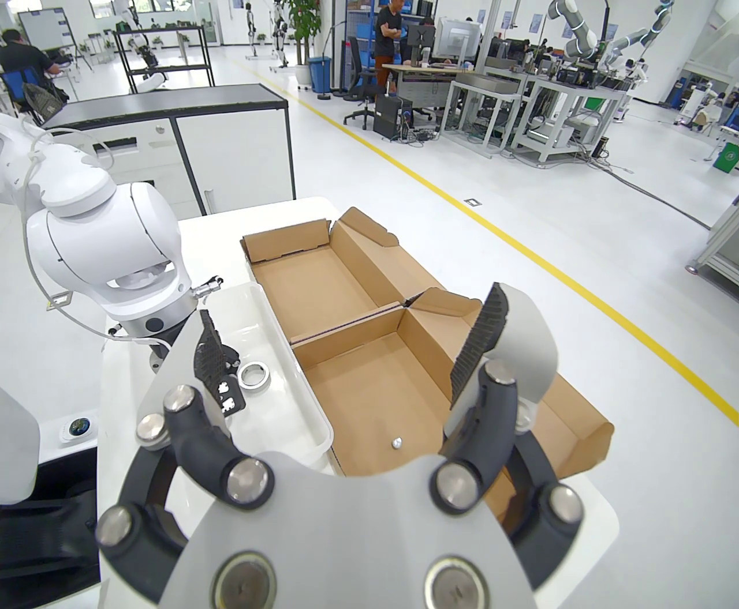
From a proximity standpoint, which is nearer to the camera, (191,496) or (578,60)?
(191,496)

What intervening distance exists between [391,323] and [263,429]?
270 millimetres

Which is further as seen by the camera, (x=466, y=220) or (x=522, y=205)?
(x=522, y=205)

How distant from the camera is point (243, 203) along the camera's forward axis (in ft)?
3.684

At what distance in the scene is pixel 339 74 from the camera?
5048 millimetres

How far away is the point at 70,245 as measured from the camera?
212 mm

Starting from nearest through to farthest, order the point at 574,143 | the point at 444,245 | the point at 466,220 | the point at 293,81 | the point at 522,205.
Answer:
the point at 444,245
the point at 466,220
the point at 522,205
the point at 574,143
the point at 293,81

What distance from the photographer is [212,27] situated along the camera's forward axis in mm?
4924

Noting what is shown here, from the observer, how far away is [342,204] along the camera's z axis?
2.268 m

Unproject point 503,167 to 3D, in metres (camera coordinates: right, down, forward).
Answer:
(1.648, -1.431, 3.036)

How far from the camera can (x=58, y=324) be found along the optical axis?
4.380 ft

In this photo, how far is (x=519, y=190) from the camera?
8.645ft

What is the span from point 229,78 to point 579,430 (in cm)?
594.0

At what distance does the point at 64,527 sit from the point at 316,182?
2513mm

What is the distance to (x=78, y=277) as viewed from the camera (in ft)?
0.755

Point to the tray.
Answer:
[315, 424]

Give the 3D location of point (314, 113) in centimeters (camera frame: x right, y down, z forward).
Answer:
(-63.7, -275.2, 415.2)

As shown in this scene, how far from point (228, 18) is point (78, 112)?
20.805 feet
